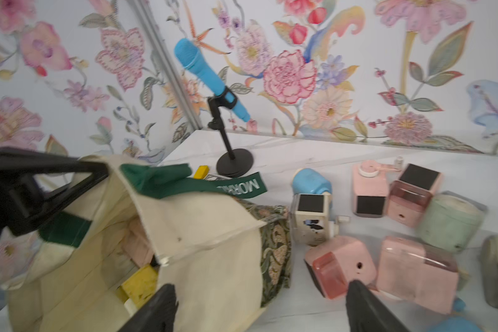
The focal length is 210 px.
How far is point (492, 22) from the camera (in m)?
0.329
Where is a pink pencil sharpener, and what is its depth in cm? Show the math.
Position in the image: (339, 262)
Opposite edges: (312, 278), (369, 252)
Apparent span = √((369 - 312)² + (278 - 252)²) = 63 px
Physical span ≈ 8.2 cm
Depth = focal length × physical span / apparent span = 210 × 8.2 / 63 = 27.3 cm
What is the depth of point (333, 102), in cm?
53.2
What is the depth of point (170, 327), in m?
0.092
